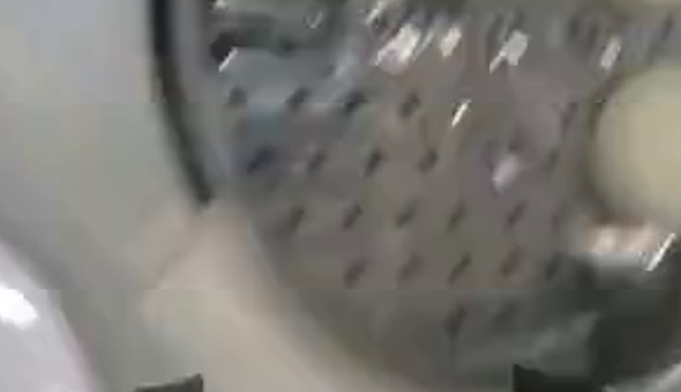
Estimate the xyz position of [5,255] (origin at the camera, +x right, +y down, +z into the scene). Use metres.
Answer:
(-0.167, 0.030, 0.376)

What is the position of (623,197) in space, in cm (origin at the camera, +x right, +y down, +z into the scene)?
(12.5, 0.1, 33.8)

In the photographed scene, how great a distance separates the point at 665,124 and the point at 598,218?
0.052 metres

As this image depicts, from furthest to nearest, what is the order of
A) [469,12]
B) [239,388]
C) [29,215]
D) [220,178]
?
[29,215] > [469,12] > [220,178] > [239,388]

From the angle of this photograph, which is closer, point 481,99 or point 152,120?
point 481,99

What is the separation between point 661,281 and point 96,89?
0.986 feet

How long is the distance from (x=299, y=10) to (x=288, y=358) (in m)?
0.133

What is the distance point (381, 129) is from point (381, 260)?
55 mm

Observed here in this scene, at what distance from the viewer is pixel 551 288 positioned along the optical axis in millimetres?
348

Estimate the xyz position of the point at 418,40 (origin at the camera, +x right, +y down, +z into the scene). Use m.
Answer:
(0.032, -0.064, 0.315)

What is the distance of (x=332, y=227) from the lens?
1.030 ft

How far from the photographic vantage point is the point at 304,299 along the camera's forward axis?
0.822ft

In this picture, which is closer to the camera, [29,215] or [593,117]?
[593,117]

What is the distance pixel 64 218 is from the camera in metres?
0.414

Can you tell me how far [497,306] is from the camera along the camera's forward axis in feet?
1.123

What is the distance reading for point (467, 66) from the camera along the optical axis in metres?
0.324

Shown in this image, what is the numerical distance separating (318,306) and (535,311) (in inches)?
5.28

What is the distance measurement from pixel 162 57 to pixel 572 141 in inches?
7.21

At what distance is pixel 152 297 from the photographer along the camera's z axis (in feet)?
0.794

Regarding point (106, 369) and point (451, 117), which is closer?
point (451, 117)

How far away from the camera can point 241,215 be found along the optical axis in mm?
244

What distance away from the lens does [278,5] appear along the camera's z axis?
0.967 ft

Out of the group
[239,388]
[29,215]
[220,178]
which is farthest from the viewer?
[29,215]
